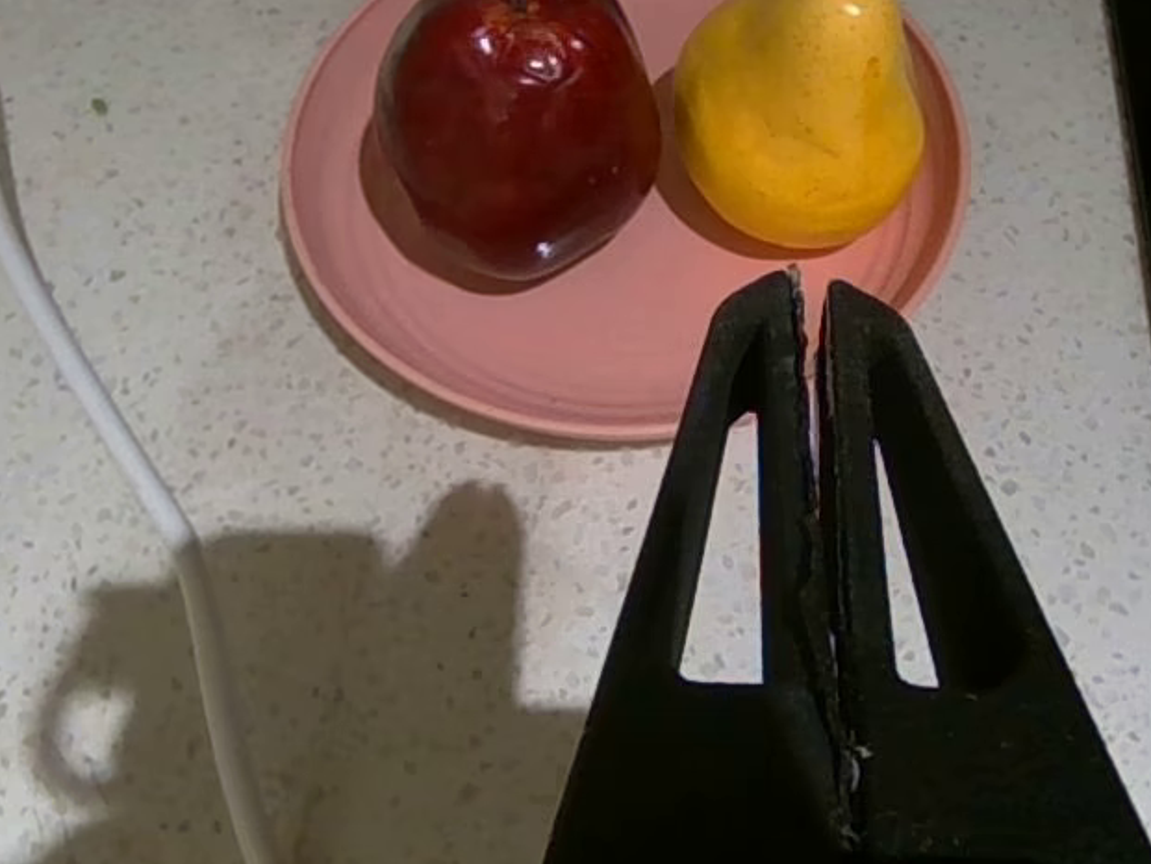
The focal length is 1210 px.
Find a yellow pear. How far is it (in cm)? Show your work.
Position in the image: (794, 75)
Edges: (680, 106), (913, 90)
Apparent span = √((913 − 680)² + (106 − 90)²) = 234 px
True span ≈ 6.3 cm
Depth = focal length × true span ÷ apparent span = 1210 × 6.3 ÷ 234 = 32.6 cm
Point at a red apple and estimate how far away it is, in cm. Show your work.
Position in the image: (514, 78)
Edges: (416, 6), (627, 217)
Apparent span = √((627 − 416)² + (217 − 6)²) = 298 px
True span ≈ 7.5 cm
Depth = focal length × true span ÷ apparent span = 1210 × 7.5 ÷ 298 = 30.5 cm
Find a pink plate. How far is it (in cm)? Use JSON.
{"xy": [564, 356], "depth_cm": 34.3}
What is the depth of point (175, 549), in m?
0.32
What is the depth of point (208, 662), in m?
0.30
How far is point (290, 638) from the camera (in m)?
0.31
